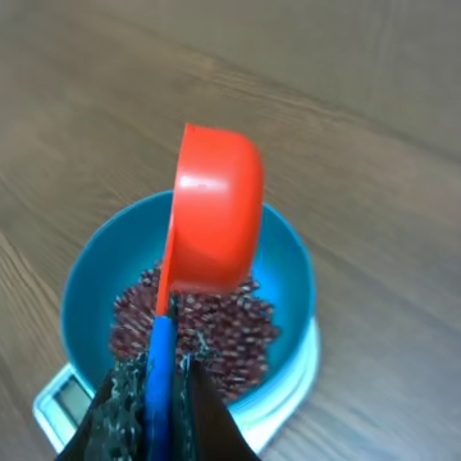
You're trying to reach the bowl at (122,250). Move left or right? Left
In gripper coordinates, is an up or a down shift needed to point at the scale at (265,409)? Down
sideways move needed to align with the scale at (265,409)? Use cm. 6.2 centimeters to the right
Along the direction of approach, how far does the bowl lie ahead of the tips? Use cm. About 22.5 centimeters
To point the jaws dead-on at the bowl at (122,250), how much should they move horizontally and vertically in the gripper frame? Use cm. 4.2 centimeters to the left / 8.3 centimeters down
